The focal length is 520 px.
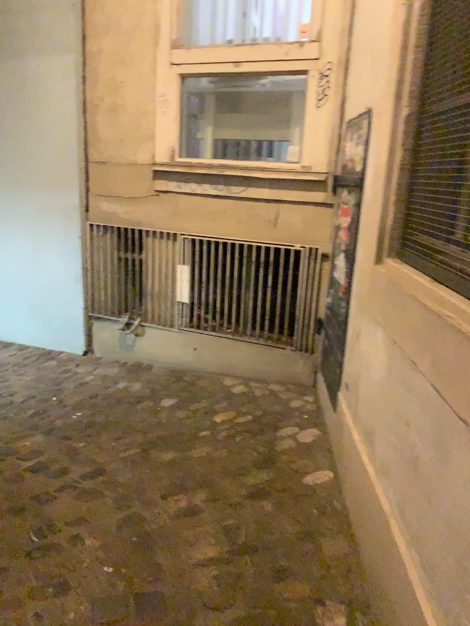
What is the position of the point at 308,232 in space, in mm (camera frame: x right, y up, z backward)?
(392, 389, -2729)

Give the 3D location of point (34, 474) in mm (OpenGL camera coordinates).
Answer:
(-816, -688, -2117)

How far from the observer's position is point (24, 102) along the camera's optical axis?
335 cm

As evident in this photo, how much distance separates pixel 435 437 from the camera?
3.62 feet

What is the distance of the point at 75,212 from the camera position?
330cm

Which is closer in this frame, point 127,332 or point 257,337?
point 257,337

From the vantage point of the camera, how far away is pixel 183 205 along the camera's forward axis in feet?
9.88

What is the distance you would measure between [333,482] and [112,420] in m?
1.15

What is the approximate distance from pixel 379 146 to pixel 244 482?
1390 mm

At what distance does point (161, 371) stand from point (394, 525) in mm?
2054

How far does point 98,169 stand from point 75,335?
1.14m

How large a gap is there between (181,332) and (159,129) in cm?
121

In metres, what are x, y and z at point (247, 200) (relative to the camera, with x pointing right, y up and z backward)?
(0.07, 0.58, -2.83)

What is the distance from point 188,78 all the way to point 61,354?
201 cm

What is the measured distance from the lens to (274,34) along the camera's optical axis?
2781 millimetres

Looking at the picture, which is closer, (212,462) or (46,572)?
(46,572)

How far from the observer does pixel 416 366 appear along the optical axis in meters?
1.28

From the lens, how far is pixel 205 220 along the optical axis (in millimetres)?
2971

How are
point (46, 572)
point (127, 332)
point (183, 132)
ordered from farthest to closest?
point (127, 332) → point (183, 132) → point (46, 572)

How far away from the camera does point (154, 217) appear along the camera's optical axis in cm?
312

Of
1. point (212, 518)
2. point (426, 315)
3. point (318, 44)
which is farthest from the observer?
point (318, 44)

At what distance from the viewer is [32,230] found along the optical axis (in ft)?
11.7

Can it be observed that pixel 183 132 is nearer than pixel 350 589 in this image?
No
